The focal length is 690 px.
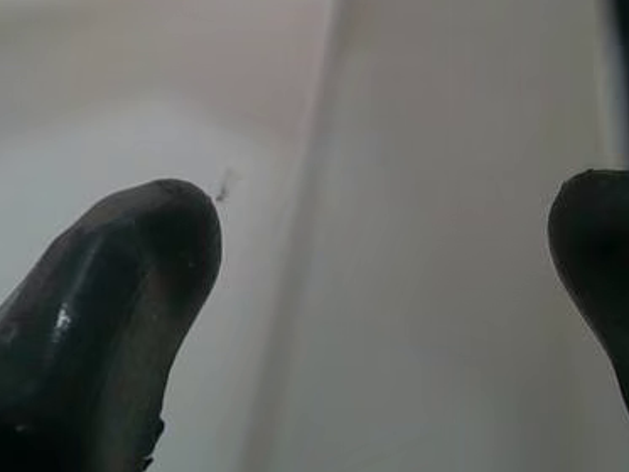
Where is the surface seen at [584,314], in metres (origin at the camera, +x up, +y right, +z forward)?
(-0.010, 0.036, 0.092)

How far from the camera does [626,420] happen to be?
0.097m

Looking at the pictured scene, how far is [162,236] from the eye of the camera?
8.4cm

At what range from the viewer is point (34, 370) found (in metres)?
0.059

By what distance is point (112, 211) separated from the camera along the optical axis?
0.080 metres

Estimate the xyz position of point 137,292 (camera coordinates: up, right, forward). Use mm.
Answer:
(-6, -18, 71)

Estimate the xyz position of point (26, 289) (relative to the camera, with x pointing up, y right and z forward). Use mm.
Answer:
(-5, -28, 68)

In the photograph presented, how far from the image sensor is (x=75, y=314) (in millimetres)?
64

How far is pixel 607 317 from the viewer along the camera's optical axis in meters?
0.086

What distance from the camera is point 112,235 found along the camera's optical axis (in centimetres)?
7.3

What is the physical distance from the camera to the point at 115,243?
0.238 ft

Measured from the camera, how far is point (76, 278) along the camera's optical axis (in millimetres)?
67
